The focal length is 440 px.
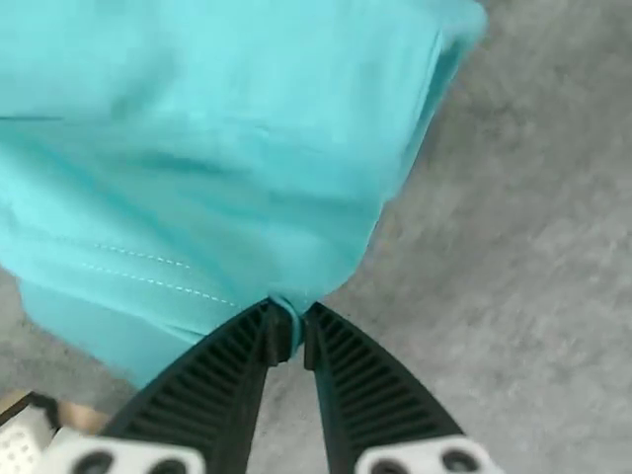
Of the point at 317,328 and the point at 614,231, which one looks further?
the point at 614,231

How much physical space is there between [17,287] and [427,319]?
8.66 inches

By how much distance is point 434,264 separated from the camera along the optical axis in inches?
9.47

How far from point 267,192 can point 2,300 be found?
0.542 feet

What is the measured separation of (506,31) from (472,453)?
0.191 meters

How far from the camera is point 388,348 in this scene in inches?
10.16

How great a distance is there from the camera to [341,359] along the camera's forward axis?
10.5cm

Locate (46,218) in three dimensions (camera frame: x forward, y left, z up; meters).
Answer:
(0.175, 0.109, 0.007)

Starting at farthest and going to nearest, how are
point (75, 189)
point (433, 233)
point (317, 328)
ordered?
point (433, 233) > point (75, 189) > point (317, 328)

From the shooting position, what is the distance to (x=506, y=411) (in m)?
0.280

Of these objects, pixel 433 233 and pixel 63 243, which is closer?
pixel 63 243

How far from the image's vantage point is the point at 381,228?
0.232 metres

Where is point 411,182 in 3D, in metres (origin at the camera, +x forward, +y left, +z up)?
(0.224, -0.043, 0.028)

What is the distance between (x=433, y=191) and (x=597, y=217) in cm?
9.1

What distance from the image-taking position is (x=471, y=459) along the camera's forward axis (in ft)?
0.239

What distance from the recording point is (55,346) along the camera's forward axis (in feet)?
0.805

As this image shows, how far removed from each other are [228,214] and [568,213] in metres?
0.176

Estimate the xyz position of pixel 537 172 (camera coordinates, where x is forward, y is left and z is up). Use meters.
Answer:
(0.226, -0.107, 0.033)

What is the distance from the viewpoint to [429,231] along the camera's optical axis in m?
0.234

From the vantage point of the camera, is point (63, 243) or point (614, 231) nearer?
point (63, 243)

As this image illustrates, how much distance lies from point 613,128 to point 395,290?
0.444 feet

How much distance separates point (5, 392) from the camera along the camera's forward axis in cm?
25.4

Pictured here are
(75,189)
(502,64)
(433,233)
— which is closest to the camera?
(75,189)
